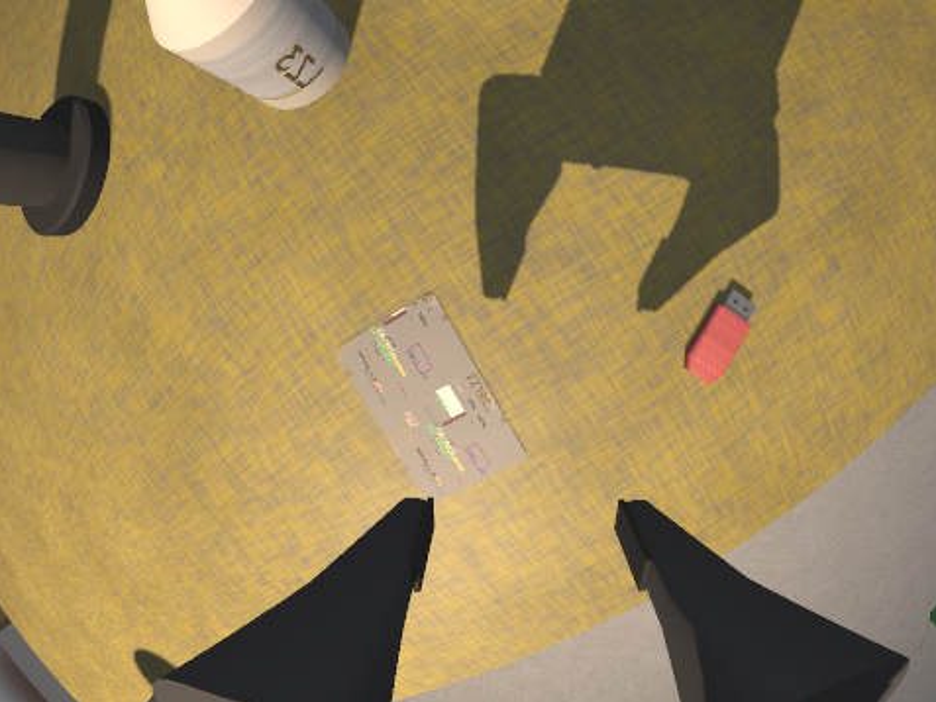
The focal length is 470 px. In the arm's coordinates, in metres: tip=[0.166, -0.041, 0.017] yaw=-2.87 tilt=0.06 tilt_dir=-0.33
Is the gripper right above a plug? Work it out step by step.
Plug: pixel (719, 338)
Where the gripper would land: (524, 420)
Error right in the picture ≈ 0.082 m
Error up in the picture ≈ 0.042 m
Picture right, in the arm's axes = (cos(yaw), sin(yaw)) = (cos(-2.87), sin(-2.87)) = (-0.963, -0.268)
Picture up, in the arm's axes = (-sin(yaw), cos(yaw)) = (0.268, -0.963)
Move = error right × picture right + error up × picture up = 0.082 × (-0.963, -0.268) + 0.042 × (0.268, -0.963) = (-0.068, -0.062) m
Goal = tip + move = (0.166, -0.041) + (-0.068, -0.062) = (0.098, -0.103) m
Distance to move = √((-0.068)² + (-0.062)²) = 0.092 m
Lined up (within 0.02 m)? 0.092 ≥ 0.02, so no
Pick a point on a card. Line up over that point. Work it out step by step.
Card: pixel (430, 399)
Where the gripper would land: (524, 420)
Error right in the picture ≈ -0.042 m
Error up in the picture ≈ 0.009 m
Picture right, in the arm's axes = (cos(yaw), sin(yaw)) = (cos(-2.87), sin(-2.87)) = (-0.963, -0.268)
Picture up, in the arm's axes = (-sin(yaw), cos(yaw)) = (0.268, -0.963)
Move = error right × picture right + error up × picture up = -0.042 × (-0.963, -0.268) + 0.009 × (0.268, -0.963) = (0.043, 0.003) m
Goal = tip + move = (0.166, -0.041) + (0.043, 0.003) = (0.209, -0.038) m
Distance to move = √(0.043² + 0.003²) = 0.043 m
Lined up to begin with (within 0.02 m)? 0.043 ≥ 0.02, so no
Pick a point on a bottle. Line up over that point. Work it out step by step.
Bottle: pixel (258, 44)
Where the gripper would land: (524, 420)
Error right in the picture ≈ -0.097 m
Error up in the picture ≈ 0.150 m
Picture right, in the arm's axes = (cos(yaw), sin(yaw)) = (cos(-2.87), sin(-2.87)) = (-0.963, -0.268)
Picture up, in the arm's axes = (-sin(yaw), cos(yaw)) = (0.268, -0.963)
Move = error right × picture right + error up × picture up = -0.097 × (-0.963, -0.268) + 0.150 × (0.268, -0.963) = (0.134, -0.118) m
Goal = tip + move = (0.166, -0.041) + (0.134, -0.118) = (0.300, -0.159) m
Distance to move = √(0.134² + (-0.118)²) = 0.179 m
Lined up to begin with (within 0.02 m)? 0.179 ≥ 0.02, so no
